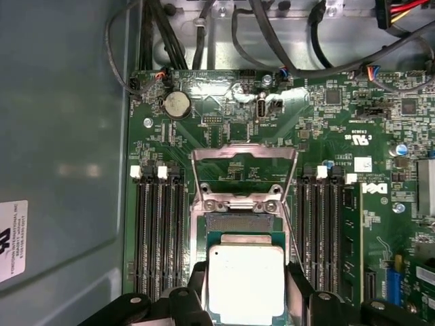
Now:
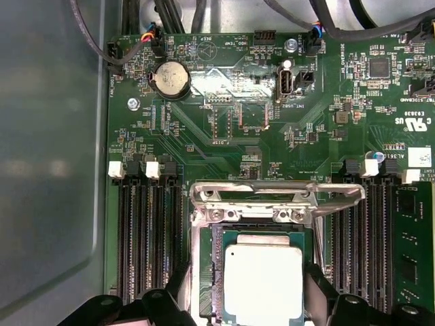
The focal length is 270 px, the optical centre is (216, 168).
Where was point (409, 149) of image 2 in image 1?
[355, 158]
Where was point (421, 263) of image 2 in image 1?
[355, 241]
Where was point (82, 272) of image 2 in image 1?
[110, 247]
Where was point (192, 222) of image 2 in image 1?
[191, 211]
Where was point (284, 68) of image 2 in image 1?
[260, 98]
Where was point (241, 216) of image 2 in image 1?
[228, 208]
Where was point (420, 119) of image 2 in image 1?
[363, 136]
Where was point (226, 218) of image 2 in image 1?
[217, 209]
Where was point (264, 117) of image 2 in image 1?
[246, 134]
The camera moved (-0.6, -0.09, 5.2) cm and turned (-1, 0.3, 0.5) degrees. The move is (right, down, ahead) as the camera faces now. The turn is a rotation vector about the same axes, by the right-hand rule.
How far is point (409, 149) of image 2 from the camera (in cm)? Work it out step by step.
In image 1: (355, 158)
Lens distortion: small
Corrected for the turn = (355, 158) rotated by (1, -0.3, -0.5) degrees = (353, 152)
Disparity in x = 353 - 409 = -56 px
Pixels from centre = 353 - 216 = 137 px
Depth = (focal length · move right - pixels from centre · move ahead) / disparity = (270 · (-0.6) - 137 · 5.2) / (-56) = (-162 - 712.4) / (-56) = -874.4 / (-56) = 15.6 cm
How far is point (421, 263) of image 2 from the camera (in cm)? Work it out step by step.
In image 1: (355, 241)
Lens distortion: small
Corrected for the turn = (355, 241) rotated by (1, -0.3, -0.5) degrees = (353, 235)
Disparity in x = 353 - 421 = -68 px
Pixels from centre = 353 - 216 = 137 px
Depth = (focal length · move right - pixels from centre · move ahead) / disparity = (270 · (-0.6) - 137 · 5.2) / (-68) = (-162 - 712.4) / (-68) = -874.4 / (-68) = 12.9 cm
